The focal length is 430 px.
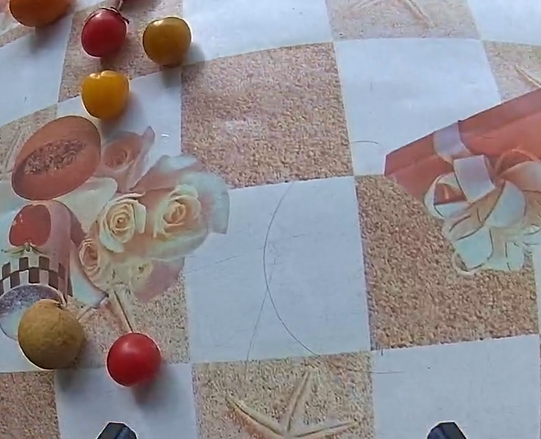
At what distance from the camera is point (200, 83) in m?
0.176

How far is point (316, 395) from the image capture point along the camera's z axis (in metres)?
0.139

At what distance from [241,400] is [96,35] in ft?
0.558

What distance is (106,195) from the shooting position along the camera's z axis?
171 millimetres

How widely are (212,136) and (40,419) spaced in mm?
141

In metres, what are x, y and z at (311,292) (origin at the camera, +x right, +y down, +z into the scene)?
(0.014, 0.025, 0.147)

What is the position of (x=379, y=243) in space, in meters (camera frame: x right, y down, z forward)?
(0.038, 0.008, 0.148)

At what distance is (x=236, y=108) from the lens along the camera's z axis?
17.0 cm

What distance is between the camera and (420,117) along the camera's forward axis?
6.18 inches

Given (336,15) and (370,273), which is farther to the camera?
(336,15)

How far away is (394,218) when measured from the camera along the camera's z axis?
149mm

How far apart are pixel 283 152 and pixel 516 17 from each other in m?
0.133

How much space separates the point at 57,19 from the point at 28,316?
6.64 inches

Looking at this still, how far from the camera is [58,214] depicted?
0.567ft

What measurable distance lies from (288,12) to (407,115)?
7.2cm

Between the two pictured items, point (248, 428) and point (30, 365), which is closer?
point (248, 428)

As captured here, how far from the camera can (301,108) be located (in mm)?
166

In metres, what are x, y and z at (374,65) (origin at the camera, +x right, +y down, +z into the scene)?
(0.041, -0.065, 0.166)

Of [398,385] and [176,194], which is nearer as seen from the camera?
[398,385]

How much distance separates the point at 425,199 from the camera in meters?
0.149
